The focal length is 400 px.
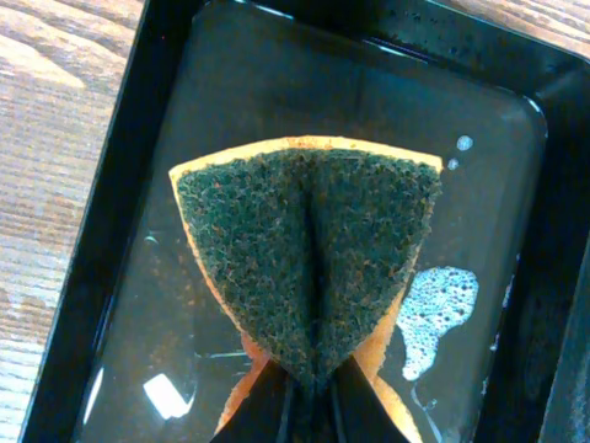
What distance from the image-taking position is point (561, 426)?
194 mm

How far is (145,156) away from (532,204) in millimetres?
179

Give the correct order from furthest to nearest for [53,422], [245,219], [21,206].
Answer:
1. [21,206]
2. [53,422]
3. [245,219]

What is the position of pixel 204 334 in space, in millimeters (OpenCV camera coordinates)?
(-39, 49, 176)

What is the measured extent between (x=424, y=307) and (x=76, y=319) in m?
0.14

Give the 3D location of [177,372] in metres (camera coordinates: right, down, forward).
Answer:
(-0.051, 0.065, 0.175)

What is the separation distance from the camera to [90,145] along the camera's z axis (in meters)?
0.17

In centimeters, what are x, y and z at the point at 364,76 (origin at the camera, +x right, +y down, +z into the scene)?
(3.2, -6.6, 18.2)

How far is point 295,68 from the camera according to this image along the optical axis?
179mm

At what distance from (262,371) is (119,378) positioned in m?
0.12

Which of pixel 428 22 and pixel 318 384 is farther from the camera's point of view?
pixel 428 22

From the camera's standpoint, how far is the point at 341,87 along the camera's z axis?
0.594ft

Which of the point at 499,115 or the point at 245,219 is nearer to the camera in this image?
the point at 245,219

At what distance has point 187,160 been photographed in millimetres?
174

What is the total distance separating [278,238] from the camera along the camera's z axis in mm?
75

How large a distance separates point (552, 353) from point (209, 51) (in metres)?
0.19

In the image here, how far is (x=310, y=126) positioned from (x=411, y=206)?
11.4 centimetres

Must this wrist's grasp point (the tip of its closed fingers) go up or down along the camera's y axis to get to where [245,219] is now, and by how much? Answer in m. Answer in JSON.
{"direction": "up", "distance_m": 0.034}

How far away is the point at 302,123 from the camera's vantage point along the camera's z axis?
180 mm

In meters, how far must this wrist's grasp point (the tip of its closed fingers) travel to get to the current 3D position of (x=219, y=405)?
0.10

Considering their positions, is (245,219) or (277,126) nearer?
(245,219)

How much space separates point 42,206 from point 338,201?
150mm

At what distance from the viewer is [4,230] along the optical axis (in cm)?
17.1

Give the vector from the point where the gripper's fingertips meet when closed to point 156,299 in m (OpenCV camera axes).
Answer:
(-0.062, -0.001, 0.078)

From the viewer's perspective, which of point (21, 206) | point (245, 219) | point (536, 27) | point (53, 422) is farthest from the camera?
point (536, 27)

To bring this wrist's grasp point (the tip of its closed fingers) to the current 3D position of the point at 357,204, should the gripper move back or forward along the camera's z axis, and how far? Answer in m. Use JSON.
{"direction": "back", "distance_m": 0.020}

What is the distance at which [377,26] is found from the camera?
0.561ft
